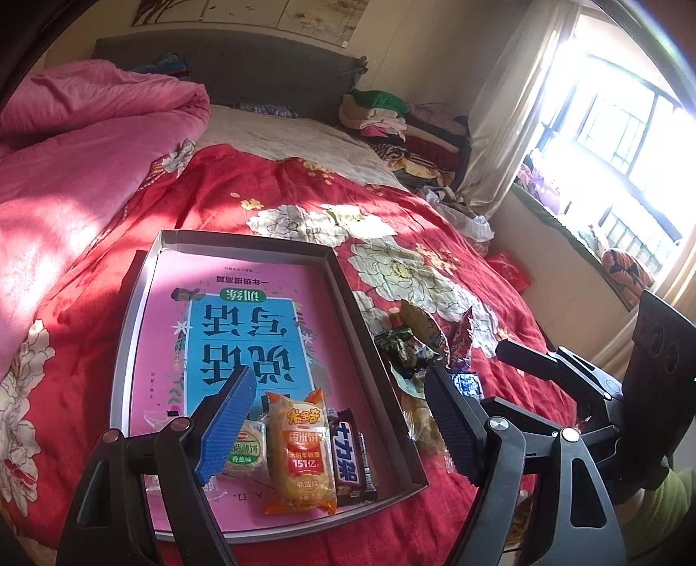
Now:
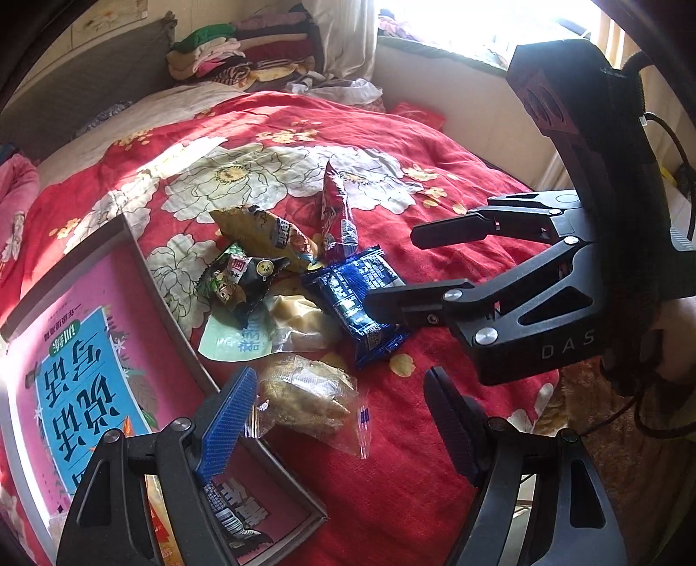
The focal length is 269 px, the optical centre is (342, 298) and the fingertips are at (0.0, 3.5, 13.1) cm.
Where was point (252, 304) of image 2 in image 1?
[415, 369]
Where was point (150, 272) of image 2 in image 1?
[354, 309]
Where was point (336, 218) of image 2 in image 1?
[464, 346]
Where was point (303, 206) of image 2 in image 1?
[443, 325]
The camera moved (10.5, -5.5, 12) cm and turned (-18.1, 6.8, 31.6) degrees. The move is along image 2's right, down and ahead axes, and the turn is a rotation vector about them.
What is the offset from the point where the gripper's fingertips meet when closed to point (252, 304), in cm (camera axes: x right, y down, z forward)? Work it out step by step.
Same point in image 1: (415, 369)
Lens distortion: too large to triangulate
Depth: about 15.7 cm
Right of the camera: about -5.4 cm
Down from the camera: about 0.4 cm
Offset = (right, down, depth) - fingertips = (-5.4, 0.4, 15.7) - (0.0, 3.5, 13.1) = (-5.4, -3.1, 2.6) cm
Would the fingertips close on that exact spot? no
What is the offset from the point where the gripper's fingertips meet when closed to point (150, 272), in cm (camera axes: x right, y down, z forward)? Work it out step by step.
Same point in image 1: (354, 309)
Lens distortion: too large to triangulate
Depth: about 15.4 cm
Right of the camera: about -13.6 cm
Down from the camera: about -1.8 cm
Offset = (right, down, depth) - fingertips = (-13.6, -1.8, 15.4) - (0.0, 3.5, 13.1) = (-13.6, -5.3, 2.3) cm
Would the fingertips close on that exact spot? no
